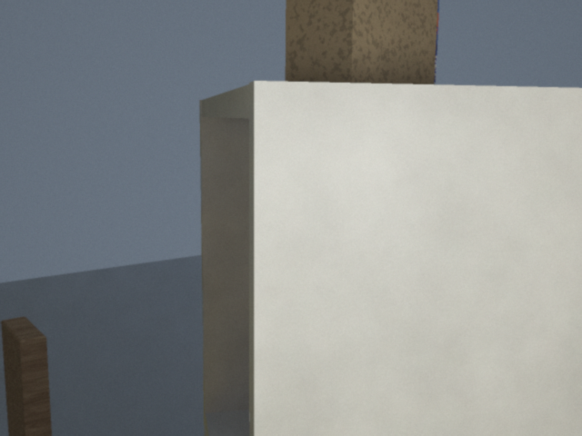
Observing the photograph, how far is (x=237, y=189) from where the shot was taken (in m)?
0.595

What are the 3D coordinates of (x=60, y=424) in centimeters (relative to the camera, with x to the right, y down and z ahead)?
(-93.2, 83.7, 252.8)

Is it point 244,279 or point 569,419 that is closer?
point 569,419

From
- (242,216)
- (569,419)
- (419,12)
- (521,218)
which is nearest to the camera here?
(521,218)

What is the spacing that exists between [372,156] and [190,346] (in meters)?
3.255

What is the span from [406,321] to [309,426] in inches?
2.67

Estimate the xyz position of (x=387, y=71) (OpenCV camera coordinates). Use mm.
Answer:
(61, -93, 395)

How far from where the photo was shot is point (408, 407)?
1.000 feet

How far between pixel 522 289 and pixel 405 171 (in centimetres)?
8.7

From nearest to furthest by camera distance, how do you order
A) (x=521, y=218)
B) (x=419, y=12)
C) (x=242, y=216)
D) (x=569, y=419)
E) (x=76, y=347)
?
1. (x=521, y=218)
2. (x=569, y=419)
3. (x=419, y=12)
4. (x=242, y=216)
5. (x=76, y=347)

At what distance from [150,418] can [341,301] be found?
2507 mm

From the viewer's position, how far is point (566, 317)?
0.316 meters

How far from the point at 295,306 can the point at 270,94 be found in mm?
95

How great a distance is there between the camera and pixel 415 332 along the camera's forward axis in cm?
29.9

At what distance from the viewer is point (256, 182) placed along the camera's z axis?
0.271 metres

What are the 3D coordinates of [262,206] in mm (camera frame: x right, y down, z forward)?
(-13, -5, 274)

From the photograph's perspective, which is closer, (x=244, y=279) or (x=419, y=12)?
(x=419, y=12)

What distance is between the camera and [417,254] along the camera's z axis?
0.293m

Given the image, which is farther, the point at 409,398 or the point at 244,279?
the point at 244,279

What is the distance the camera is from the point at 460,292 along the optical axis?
0.301m

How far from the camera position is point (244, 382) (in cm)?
62.8

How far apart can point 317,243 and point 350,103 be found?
64 millimetres

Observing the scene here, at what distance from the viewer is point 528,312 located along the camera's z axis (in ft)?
1.019
